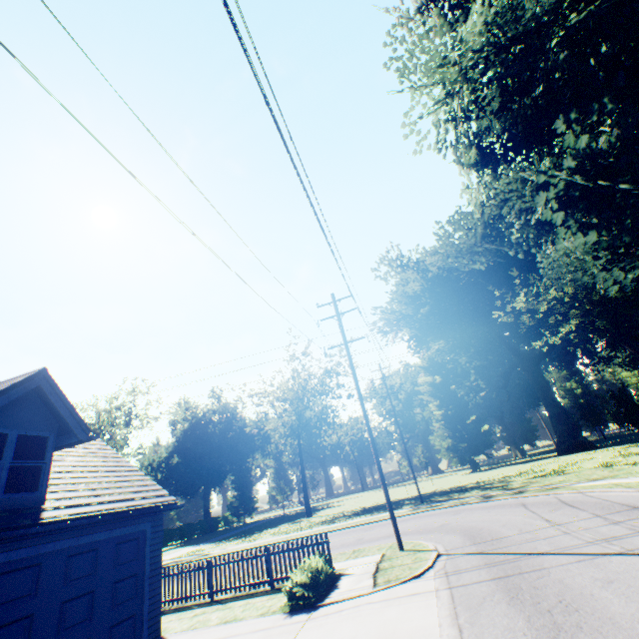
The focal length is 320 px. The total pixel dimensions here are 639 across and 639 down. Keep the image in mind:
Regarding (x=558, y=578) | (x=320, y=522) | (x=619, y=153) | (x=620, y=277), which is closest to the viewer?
(x=558, y=578)

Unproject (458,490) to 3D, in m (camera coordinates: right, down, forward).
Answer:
(12.55, 15.42, 28.78)

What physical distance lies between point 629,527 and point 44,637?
1509 cm

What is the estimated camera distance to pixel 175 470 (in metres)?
55.2

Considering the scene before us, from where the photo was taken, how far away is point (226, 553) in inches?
944

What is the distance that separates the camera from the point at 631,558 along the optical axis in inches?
281

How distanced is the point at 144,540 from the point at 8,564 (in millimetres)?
3882

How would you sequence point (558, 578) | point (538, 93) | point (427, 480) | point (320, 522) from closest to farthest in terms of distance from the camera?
point (558, 578), point (538, 93), point (320, 522), point (427, 480)

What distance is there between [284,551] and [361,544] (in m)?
5.48

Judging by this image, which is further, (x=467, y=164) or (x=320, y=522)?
(x=320, y=522)

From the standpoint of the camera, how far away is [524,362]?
45.8 m

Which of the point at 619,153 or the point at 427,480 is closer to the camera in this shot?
the point at 619,153

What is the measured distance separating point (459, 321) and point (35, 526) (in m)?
44.8

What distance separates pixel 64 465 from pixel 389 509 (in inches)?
460

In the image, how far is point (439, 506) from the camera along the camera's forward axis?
843 inches

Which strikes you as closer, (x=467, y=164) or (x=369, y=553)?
(x=369, y=553)

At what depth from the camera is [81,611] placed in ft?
25.6

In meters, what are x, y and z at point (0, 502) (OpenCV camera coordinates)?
(-7.07, 4.06, 7.08)

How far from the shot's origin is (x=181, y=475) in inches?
2164

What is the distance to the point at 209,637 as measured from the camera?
333 inches

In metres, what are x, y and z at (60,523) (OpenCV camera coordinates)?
(-6.08, 4.79, 7.50)

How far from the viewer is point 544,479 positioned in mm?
22344

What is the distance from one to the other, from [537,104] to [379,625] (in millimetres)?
22952
